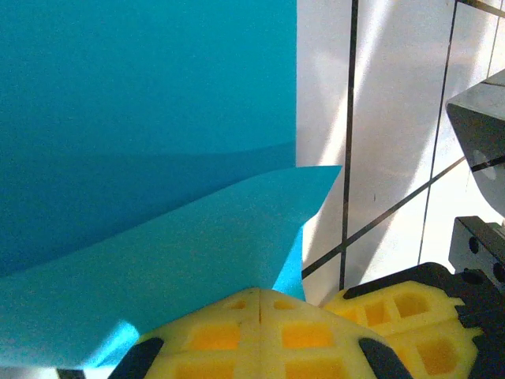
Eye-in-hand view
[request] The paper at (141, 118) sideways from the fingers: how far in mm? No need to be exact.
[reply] 22 mm left
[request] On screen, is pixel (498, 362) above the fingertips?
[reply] no
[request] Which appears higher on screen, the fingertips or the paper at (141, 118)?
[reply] the paper at (141, 118)
